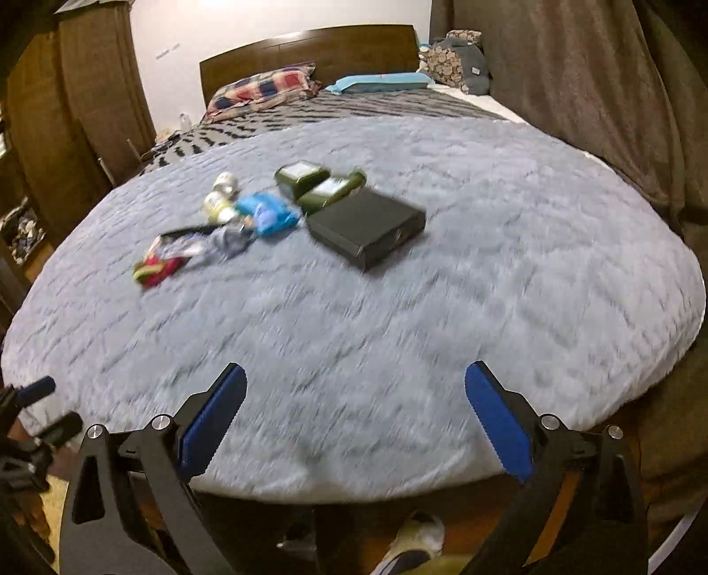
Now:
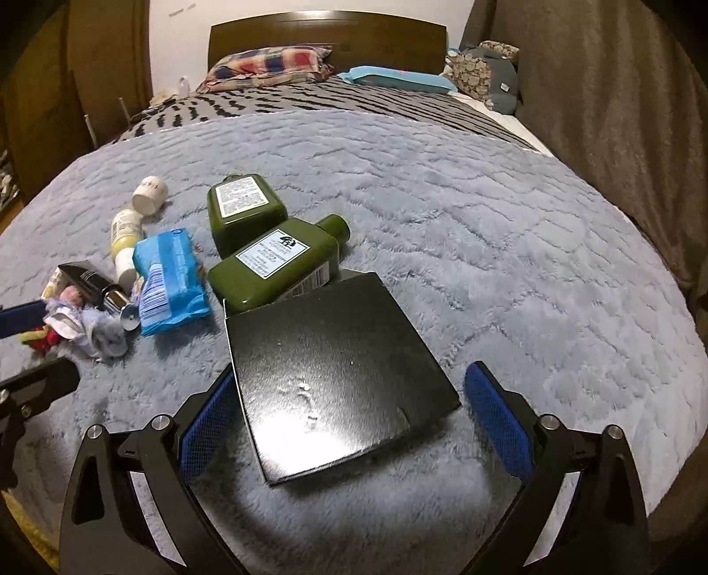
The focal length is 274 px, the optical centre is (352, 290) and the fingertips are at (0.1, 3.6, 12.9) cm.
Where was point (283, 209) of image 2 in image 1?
[329, 171]
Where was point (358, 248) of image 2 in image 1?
[372, 187]
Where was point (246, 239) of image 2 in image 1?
[312, 186]
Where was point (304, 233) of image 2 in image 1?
[345, 177]
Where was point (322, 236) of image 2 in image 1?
[353, 177]
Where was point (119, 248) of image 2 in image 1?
[220, 209]
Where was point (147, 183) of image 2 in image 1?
[224, 176]
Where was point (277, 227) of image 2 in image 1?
[328, 178]
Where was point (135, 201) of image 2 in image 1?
[218, 188]
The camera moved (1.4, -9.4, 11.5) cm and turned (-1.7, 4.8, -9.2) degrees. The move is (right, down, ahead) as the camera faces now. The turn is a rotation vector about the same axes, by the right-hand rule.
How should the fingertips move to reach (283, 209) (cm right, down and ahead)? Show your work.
Match in image 1: (329, 171)
Lens distortion: too large to triangulate
Depth by eye ≈ 15.4 cm
Right of the camera ≈ -4.1 cm
Down from the camera ≈ -4.8 cm
Offset = (right, down, depth) - fingertips = (-4.1, -4.8, 15.4) - (0.1, 3.6, 12.9) = (-4.2, -8.4, 2.5) cm
If I closed now, would that point be between the fingertips? no
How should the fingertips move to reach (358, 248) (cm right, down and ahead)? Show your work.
Match in image 1: (372, 187)
Lens distortion: too large to triangulate
Depth by eye ≈ 17.5 cm
Right of the camera = (x - centre x) · depth / focal length = (358 - 352) · 17.5 / 274 = 0.4 cm
Down from the camera = (y - centre y) · depth / focal length = (248 - 290) · 17.5 / 274 = -2.7 cm
Offset = (right, down, depth) - fingertips = (0.4, -2.7, 17.5) - (0.1, 3.6, 12.9) = (0.3, -6.3, 4.6) cm
If I closed now, would that point be between the fingertips? no
